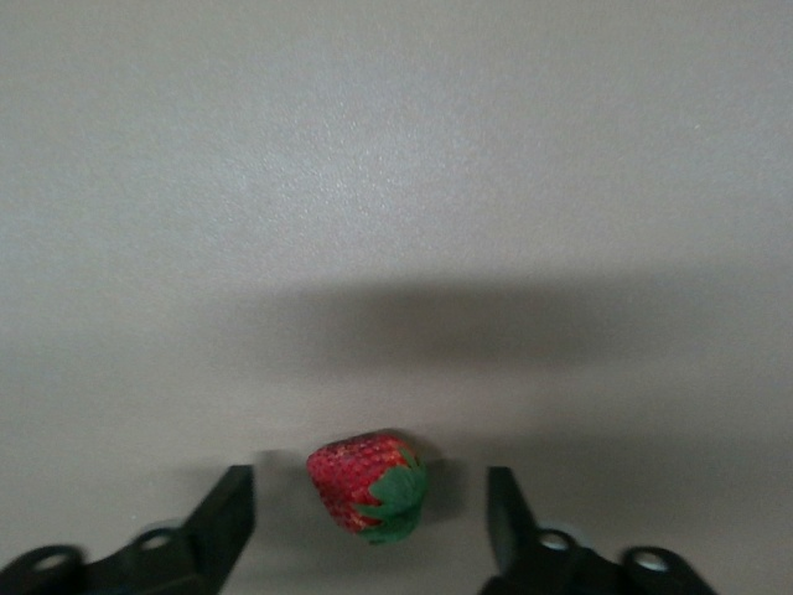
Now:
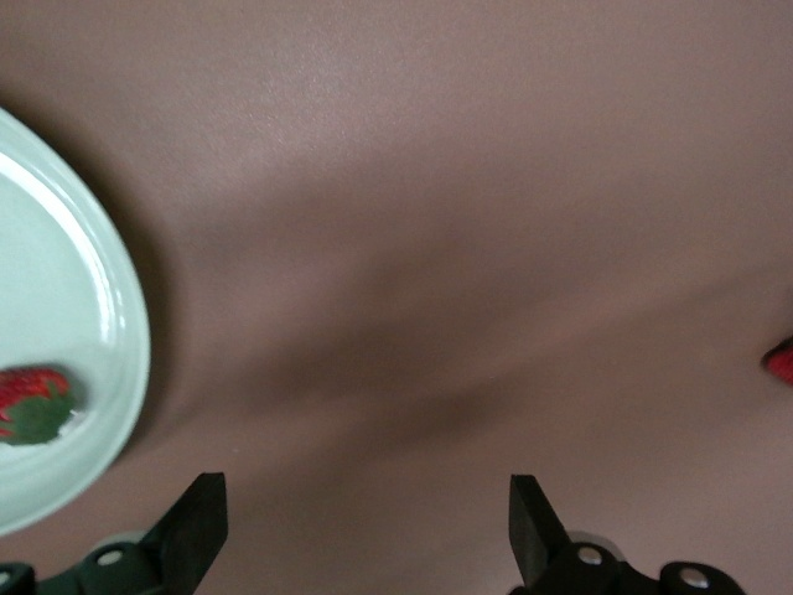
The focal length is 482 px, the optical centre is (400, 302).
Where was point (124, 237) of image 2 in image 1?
out of view
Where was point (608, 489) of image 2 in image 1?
out of view
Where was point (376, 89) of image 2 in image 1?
out of view
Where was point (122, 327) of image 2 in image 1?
out of view
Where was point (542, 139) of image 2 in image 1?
[44, 171]
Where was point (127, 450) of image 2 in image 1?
out of view
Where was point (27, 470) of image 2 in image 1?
out of view
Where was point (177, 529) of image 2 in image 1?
on the gripper
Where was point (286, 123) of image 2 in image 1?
out of view
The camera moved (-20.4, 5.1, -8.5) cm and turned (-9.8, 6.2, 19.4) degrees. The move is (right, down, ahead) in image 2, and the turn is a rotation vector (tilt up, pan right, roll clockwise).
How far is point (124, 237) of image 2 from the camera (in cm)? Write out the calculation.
Same point in image 1: out of view, so can't triangulate
Depth ≈ 20.4 cm
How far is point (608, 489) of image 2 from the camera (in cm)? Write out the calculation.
Same point in image 1: out of view, so can't triangulate
Depth ≈ 27.7 cm
